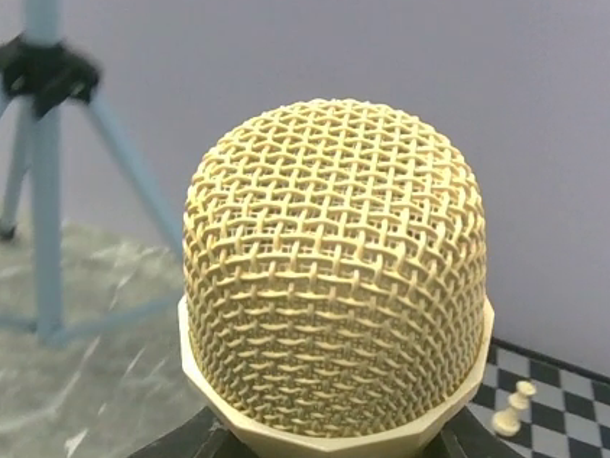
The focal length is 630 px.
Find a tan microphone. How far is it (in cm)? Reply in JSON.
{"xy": [336, 309], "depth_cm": 7.7}
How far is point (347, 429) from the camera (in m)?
0.09
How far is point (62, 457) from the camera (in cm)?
46.2
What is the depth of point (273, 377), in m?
0.08
